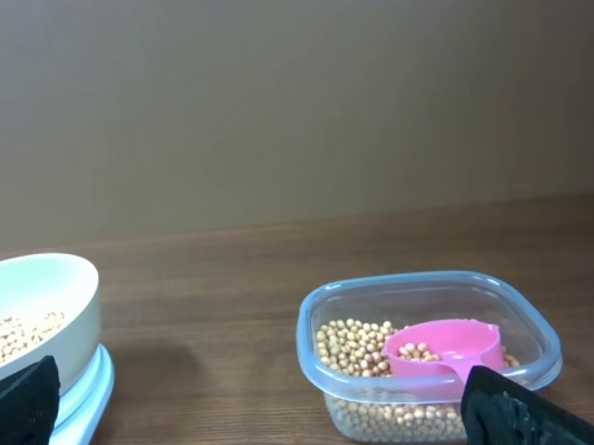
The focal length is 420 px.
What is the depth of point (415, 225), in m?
0.581
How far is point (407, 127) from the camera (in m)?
0.566
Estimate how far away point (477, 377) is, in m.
0.090
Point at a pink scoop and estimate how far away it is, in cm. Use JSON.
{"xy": [462, 339], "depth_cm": 30.2}
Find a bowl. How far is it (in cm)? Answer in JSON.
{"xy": [29, 285], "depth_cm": 38.3}
